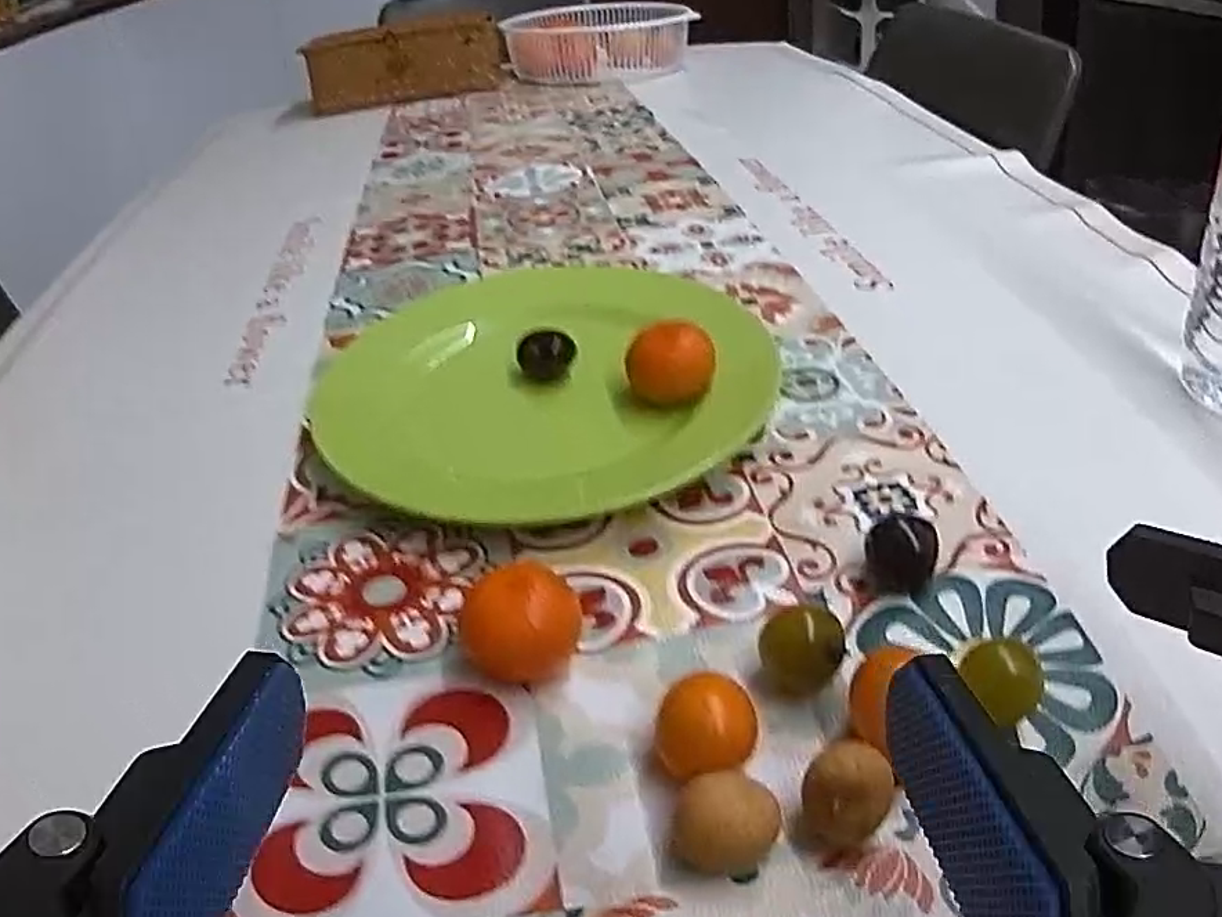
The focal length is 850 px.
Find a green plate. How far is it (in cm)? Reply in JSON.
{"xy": [431, 422], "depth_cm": 39.3}
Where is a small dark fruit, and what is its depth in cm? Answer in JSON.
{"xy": [899, 547], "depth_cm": 28.1}
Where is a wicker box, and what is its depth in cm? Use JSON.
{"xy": [454, 53], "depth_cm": 100.6}
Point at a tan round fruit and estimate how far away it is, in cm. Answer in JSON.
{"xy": [723, 815], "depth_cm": 20.2}
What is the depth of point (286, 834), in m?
0.226
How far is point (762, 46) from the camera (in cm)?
119.3
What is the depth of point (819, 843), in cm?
21.3
